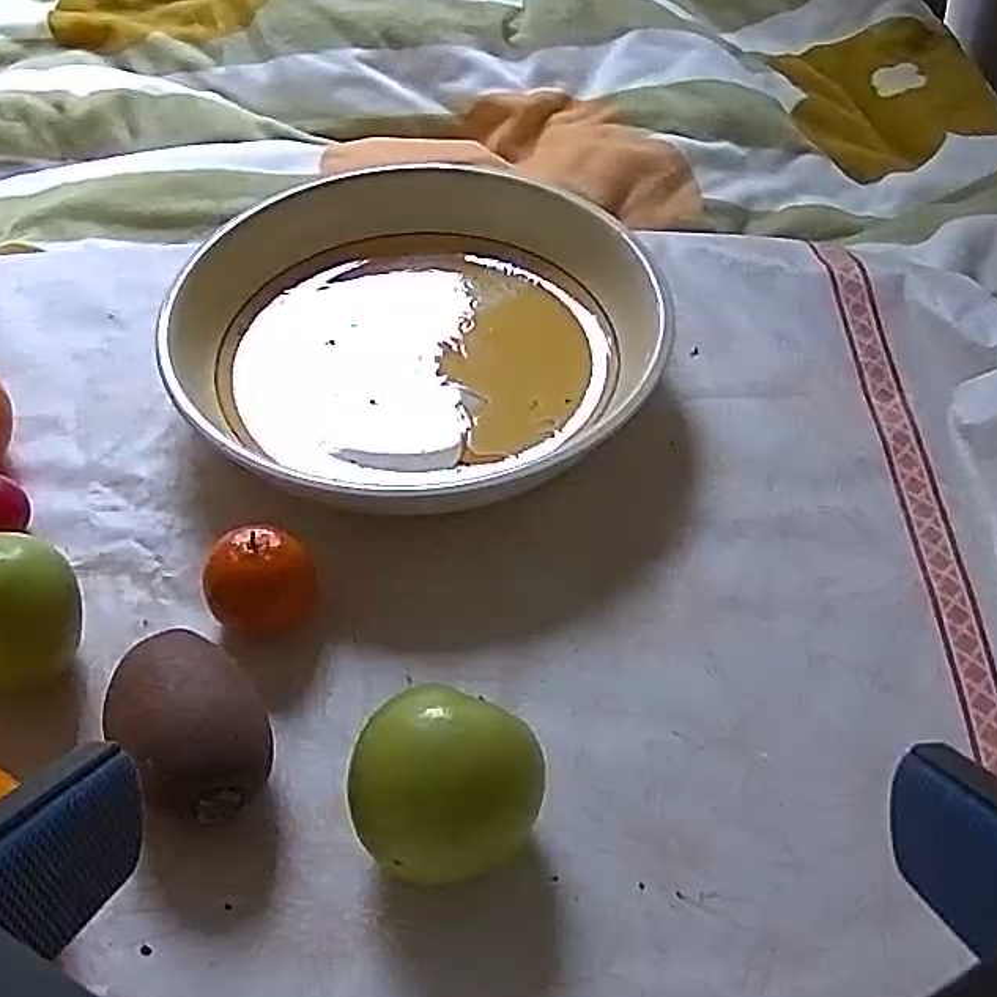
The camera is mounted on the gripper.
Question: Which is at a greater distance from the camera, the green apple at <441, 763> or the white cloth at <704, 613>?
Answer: the white cloth

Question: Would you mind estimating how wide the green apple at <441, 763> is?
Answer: around 52 mm

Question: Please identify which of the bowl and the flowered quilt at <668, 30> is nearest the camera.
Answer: the bowl

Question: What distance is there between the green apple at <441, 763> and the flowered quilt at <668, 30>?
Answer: around 802 mm

